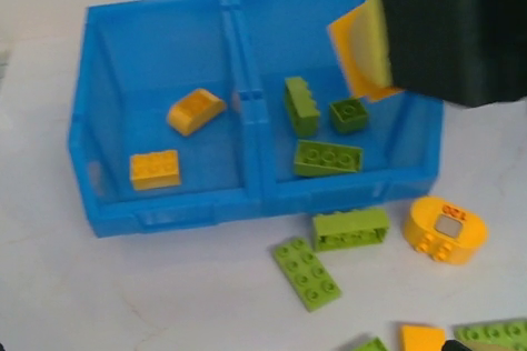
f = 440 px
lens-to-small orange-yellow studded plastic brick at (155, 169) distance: 442 millimeters.
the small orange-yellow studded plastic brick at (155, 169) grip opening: 48 millimeters.
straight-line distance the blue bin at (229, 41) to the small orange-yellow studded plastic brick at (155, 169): 143 millimeters.
